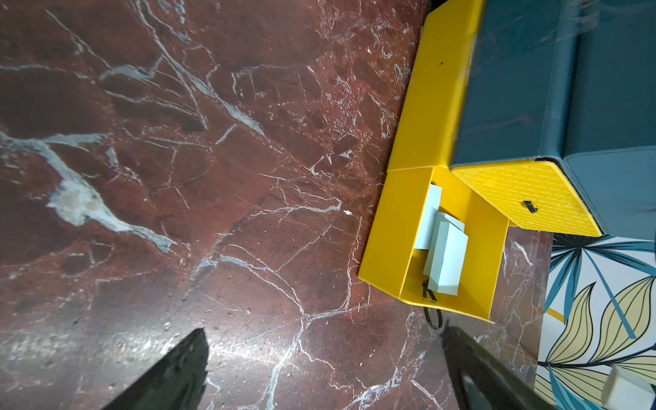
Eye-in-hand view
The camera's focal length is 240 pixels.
point [485, 245] depth	33.8 centimetres.
point [277, 365] distance to camera	21.4 centimetres.
true distance point [101, 181] to point [485, 245]	41.2 centimetres.
more remote of point [179, 334] and point [460, 53]	Point [460, 53].
point [243, 152] to point [101, 181] depth separation	4.6 centimetres.
line length point [277, 365] to point [460, 53]	33.0 centimetres.
point [52, 118] depth from viewpoint	13.3 centimetres.
direct distance point [243, 152]–point [52, 118]	10.6 centimetres.
